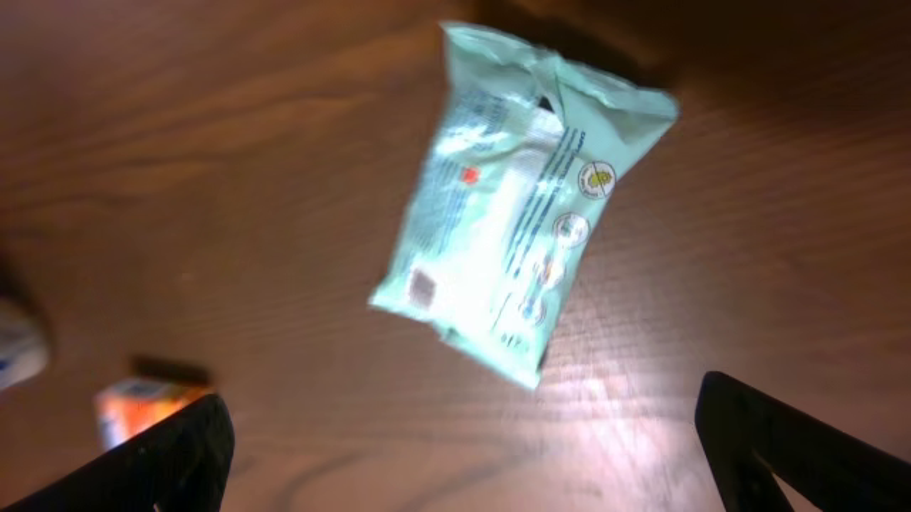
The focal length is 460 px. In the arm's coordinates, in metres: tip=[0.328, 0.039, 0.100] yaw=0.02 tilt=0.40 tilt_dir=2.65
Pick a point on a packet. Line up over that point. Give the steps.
Packet: pixel (548, 127)
Spot straight below the gripper: (531, 296)
Offset right in the image ~ 0.003 m
Offset up in the image ~ 0.062 m
Image right, in the arm's axes = (cos(yaw), sin(yaw)) = (cos(0.02), sin(0.02)) = (1.000, 0.020)
Image up, in the arm's axes = (-sin(yaw), cos(yaw)) = (-0.020, 1.000)
Move = offset right * image right + offset up * image up = 0.003 * (1.000, 0.020) + 0.062 * (-0.020, 1.000) = (0.002, 0.062) m
New position = tip + move = (0.328, 0.039) + (0.002, 0.062) = (0.330, 0.101) m
Length of the move = sqrt(0.002**2 + 0.062**2) = 0.062 m
Lined up before the move (within 0.02 m)? 0.062 >= 0.02, so no
